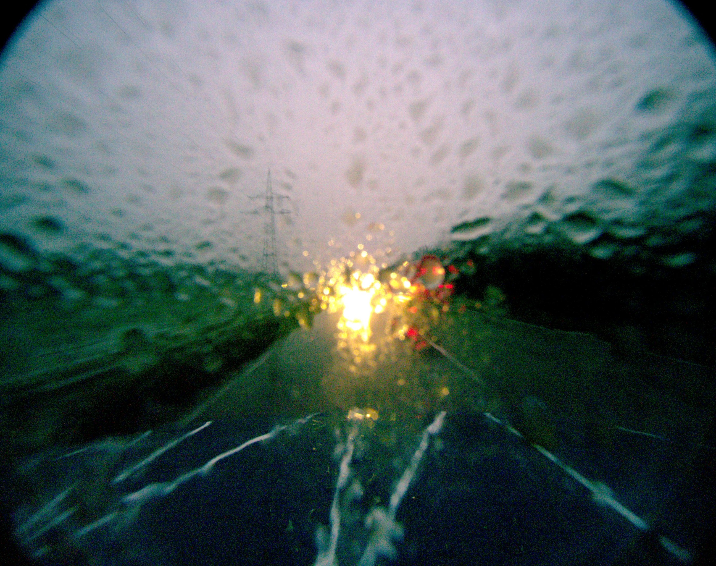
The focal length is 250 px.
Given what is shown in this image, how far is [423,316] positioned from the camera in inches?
449

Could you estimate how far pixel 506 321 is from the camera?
10.1 metres

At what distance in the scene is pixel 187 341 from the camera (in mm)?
13578

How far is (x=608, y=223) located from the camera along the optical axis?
1516 centimetres

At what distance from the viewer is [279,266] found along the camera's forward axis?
6743cm

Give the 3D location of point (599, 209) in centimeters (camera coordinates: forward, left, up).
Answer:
(1448, -1382, 441)

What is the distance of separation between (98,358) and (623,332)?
68.1ft

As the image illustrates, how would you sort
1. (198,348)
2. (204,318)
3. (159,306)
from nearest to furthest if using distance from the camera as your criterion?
(198,348) < (204,318) < (159,306)

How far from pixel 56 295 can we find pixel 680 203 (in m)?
112

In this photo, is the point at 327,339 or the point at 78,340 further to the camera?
the point at 78,340

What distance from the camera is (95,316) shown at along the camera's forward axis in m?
26.7

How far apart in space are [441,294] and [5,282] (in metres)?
99.9

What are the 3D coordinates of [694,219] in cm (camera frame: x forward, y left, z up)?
(1041, -1385, 274)

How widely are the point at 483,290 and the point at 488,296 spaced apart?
199cm

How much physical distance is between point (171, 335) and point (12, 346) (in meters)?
7.21

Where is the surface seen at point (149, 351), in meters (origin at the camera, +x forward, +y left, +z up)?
(11.61, 9.71, -3.02)

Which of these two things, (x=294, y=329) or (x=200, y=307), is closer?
(x=294, y=329)

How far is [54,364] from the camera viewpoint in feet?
34.7

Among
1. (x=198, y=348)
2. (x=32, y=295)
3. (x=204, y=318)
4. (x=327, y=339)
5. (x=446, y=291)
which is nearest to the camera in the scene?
(x=327, y=339)

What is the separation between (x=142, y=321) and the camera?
22.3m

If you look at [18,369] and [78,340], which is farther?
[78,340]

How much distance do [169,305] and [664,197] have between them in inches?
2105

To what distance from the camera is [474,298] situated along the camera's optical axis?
21.8 metres
